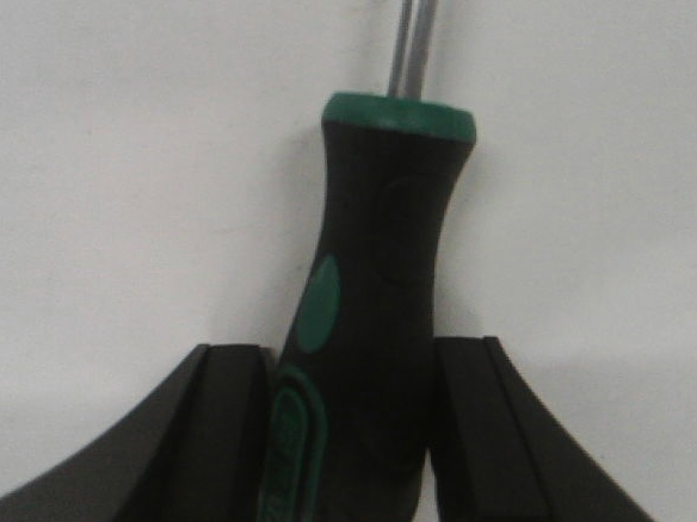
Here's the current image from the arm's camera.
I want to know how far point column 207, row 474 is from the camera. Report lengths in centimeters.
8.0cm
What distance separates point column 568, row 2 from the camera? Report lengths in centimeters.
10.5cm
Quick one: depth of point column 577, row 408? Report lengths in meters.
0.125m
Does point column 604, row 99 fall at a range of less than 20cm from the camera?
yes
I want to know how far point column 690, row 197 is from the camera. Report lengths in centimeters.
11.5cm
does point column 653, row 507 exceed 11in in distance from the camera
no
